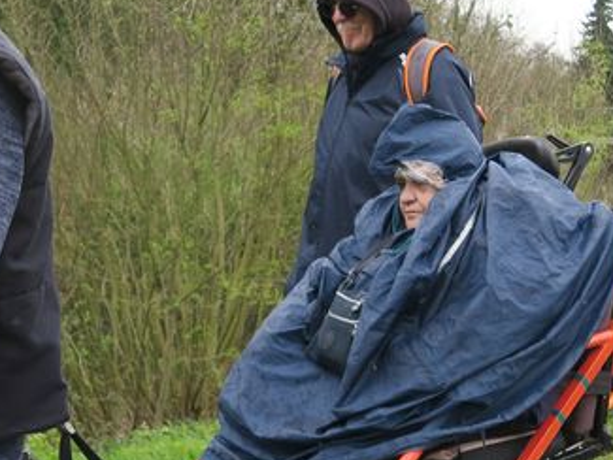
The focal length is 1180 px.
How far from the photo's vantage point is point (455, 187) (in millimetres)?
3503

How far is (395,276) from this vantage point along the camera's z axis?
3.35m

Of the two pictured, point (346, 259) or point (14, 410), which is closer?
point (14, 410)

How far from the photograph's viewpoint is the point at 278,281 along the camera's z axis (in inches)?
419

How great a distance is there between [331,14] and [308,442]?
5.94 feet

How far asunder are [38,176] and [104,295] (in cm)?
819

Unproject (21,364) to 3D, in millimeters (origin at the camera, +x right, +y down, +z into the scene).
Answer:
(-588, 278, 2423)

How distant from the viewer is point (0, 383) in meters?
2.40

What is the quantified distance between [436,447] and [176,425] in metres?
6.63

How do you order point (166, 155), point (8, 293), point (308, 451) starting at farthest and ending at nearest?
point (166, 155) → point (308, 451) → point (8, 293)

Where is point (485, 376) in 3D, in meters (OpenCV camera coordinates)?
(0.49, 0.40, 3.20)

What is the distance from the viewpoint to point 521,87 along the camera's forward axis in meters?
13.4

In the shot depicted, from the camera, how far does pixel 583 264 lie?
3.45 m

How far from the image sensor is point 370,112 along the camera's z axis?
421 cm

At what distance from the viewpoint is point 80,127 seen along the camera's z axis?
34.0 feet

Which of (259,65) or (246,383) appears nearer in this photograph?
(246,383)

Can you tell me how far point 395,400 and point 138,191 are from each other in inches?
291

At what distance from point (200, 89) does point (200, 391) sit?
109 inches

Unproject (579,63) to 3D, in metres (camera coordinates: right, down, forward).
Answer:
(3.61, -2.20, 15.58)

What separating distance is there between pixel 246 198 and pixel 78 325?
77.4 inches

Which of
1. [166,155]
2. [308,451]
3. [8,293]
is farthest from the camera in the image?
[166,155]

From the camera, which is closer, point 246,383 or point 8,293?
point 8,293

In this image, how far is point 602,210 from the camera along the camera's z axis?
3611 mm
